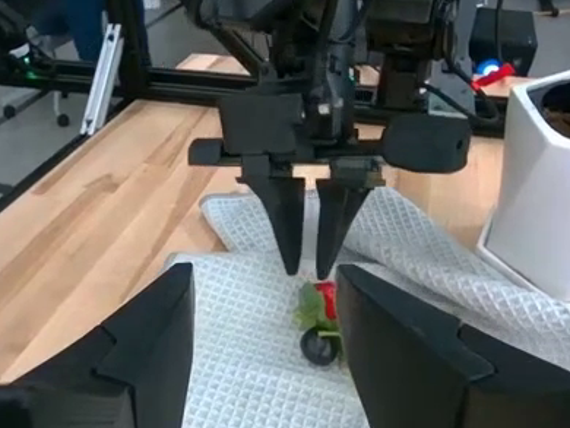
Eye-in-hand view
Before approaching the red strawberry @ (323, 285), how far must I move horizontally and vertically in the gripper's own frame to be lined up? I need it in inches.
Right by 2.2 inches, then down by 4.7 inches
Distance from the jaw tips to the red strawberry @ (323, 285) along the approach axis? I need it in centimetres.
20.0 centimetres
